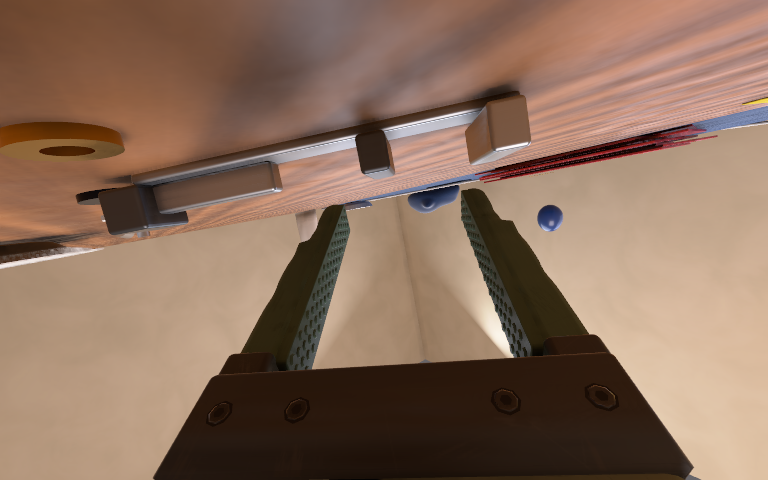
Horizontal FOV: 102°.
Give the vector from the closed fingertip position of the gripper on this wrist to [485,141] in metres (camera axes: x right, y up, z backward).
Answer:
(0.028, 0.022, 0.049)

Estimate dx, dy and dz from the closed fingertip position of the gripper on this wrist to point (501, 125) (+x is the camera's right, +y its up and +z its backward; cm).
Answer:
(3.1, 2.5, 5.8)

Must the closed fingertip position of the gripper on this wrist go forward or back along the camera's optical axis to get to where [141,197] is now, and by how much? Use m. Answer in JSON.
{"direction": "back", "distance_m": 0.029}

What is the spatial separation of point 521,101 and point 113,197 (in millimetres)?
172

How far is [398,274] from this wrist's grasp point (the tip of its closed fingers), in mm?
3438

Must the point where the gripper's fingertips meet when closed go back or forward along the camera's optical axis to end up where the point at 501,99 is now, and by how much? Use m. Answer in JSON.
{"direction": "back", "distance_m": 0.058}

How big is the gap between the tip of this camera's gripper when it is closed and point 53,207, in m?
0.205

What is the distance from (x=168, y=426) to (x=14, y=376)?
94.6cm

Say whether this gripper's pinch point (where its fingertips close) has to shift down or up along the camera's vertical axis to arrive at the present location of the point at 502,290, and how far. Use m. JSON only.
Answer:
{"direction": "down", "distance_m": 0.031}

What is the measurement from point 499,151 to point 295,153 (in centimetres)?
8.4

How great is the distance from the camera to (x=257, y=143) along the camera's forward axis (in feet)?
0.418

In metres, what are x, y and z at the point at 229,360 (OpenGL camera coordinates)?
(-0.039, -0.031, -0.079)

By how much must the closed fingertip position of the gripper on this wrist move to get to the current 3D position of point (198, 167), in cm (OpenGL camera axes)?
(-9.1, 1.6, 3.2)

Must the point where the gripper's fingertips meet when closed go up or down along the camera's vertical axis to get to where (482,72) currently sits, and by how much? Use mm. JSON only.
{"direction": "up", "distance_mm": 36}

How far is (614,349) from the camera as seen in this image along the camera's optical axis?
6.810 ft

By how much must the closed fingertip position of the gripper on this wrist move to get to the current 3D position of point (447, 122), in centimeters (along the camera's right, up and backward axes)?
(1.6, 3.4, 3.5)

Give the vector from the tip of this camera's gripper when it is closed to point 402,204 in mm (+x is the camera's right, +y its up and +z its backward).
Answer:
(197, 382, -3333)

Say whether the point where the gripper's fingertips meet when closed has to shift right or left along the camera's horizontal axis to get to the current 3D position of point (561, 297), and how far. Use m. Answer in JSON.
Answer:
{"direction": "right", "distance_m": 0.038}

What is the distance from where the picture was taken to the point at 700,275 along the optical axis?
5.444ft

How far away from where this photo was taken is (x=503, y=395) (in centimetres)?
5.3
